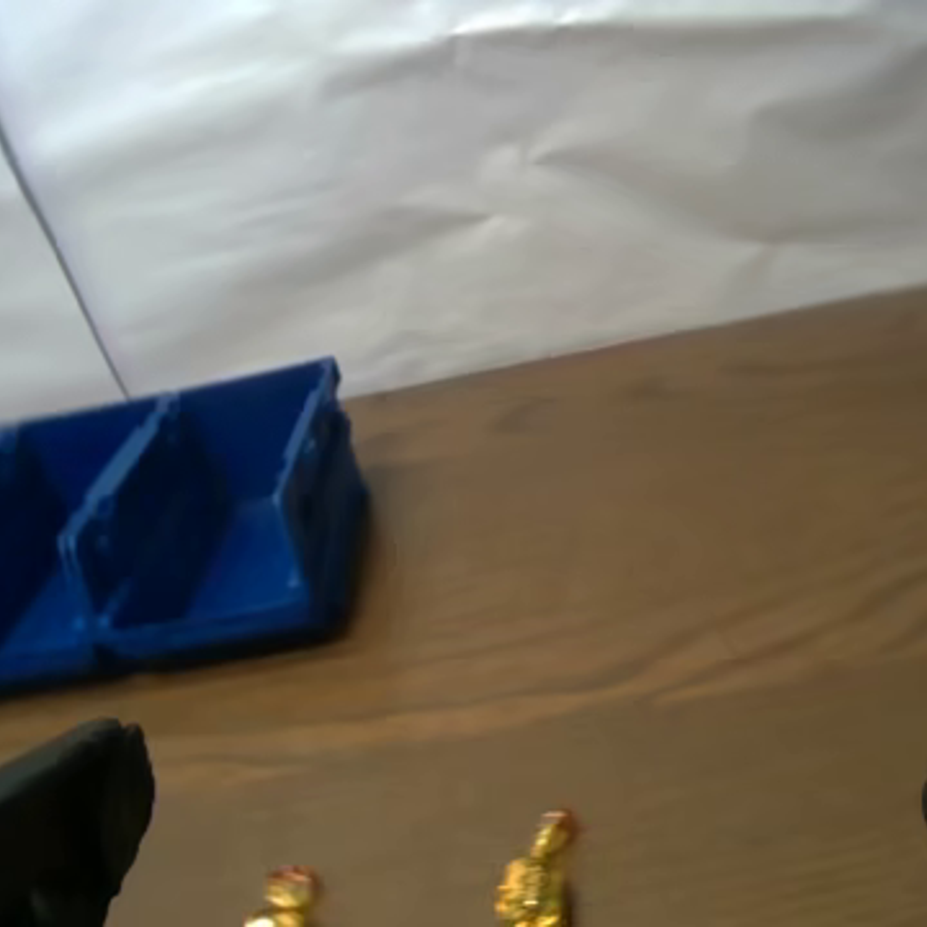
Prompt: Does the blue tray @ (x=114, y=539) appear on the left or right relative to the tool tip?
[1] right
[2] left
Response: 2

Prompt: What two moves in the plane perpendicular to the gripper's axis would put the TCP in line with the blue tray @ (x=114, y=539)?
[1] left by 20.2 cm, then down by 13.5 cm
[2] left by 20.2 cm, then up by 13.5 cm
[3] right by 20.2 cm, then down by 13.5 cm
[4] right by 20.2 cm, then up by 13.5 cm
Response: 1

